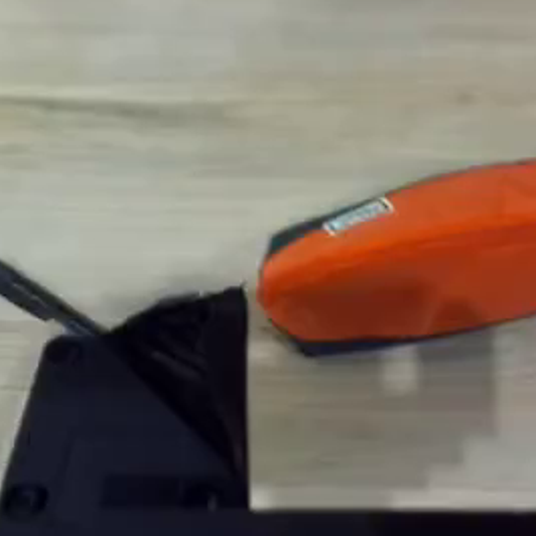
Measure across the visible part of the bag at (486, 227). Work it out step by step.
True size ≈ 8.7 cm
Opposite edges: (473, 168), (509, 321)
Size in the image = sqrt((509 - 473)^2 + (321 - 168)^2) = 157 px
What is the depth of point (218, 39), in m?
0.460
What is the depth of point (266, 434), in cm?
42.4
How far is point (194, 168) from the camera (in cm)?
44.7
